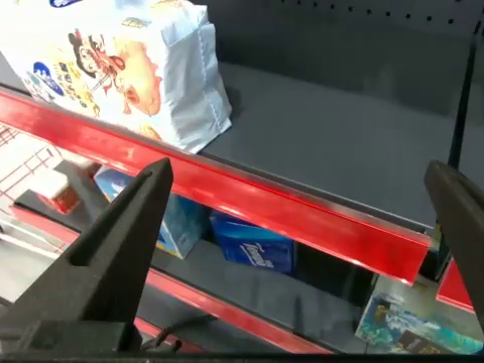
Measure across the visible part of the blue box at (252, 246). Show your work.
Real size ≈ 15.9 cm
Edge pixels: (214, 232), (295, 262)
Size in pixels = √((295 - 214)² + (262 - 232)²) = 86 px
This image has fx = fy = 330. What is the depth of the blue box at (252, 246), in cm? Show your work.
Distance from the camera = focal length · real size / size in pixels = 330 · 15.9 / 86 = 61.0 cm
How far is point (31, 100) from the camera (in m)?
0.344
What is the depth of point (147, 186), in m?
0.106
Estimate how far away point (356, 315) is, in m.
0.598
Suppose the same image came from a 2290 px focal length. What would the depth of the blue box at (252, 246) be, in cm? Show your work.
Distance from the camera = focal length · real size / size in pixels = 2290 · 15.9 / 86 = 423.4 cm
